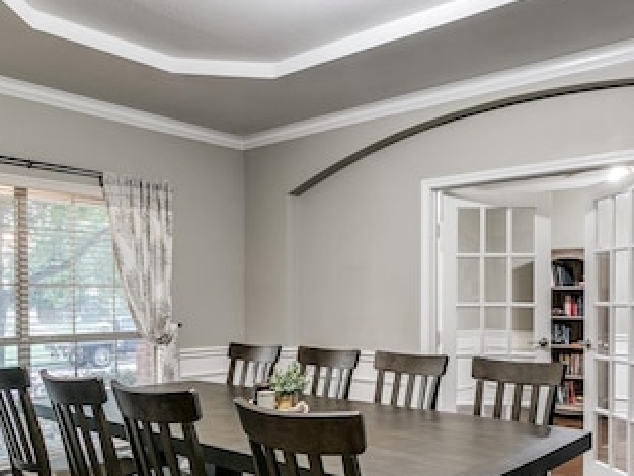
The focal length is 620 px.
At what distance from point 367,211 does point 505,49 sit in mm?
1540

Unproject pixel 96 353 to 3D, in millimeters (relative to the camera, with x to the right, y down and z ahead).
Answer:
(-1430, 781, 4307)

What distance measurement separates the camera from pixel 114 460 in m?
2.24

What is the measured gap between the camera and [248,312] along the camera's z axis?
5.08 meters

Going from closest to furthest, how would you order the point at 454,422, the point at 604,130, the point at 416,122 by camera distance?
1. the point at 454,422
2. the point at 604,130
3. the point at 416,122

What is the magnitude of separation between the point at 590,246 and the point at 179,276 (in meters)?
2.88

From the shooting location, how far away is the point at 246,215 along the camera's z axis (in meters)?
5.16

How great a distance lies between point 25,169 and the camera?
408 cm

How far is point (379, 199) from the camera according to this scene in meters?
4.34

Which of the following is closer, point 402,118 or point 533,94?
point 533,94

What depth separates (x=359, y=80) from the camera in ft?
12.5

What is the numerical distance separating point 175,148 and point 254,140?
2.04 ft

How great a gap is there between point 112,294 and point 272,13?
222cm

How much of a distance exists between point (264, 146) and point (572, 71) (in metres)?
2.49

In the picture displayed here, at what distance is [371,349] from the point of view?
431cm

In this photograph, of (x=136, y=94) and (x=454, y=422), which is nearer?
(x=454, y=422)

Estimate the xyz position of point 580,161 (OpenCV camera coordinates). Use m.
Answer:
(1.43, -0.42, 3.26)

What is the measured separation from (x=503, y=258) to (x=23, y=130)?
311 cm

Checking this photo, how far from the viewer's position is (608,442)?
132 inches

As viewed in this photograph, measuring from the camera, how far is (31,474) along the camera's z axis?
294 centimetres

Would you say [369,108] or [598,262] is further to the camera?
[369,108]

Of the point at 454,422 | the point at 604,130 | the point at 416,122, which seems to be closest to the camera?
the point at 454,422

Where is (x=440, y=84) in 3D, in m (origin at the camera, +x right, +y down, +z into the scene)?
(0.77, -0.92, 3.82)
